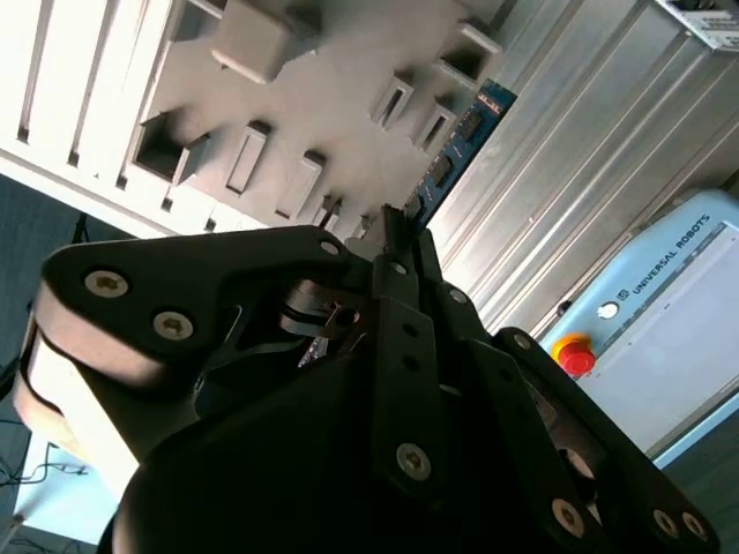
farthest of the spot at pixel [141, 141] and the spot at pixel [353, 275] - The spot at pixel [141, 141]
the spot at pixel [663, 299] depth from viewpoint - 0.390 meters
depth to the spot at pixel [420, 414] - 0.077 meters
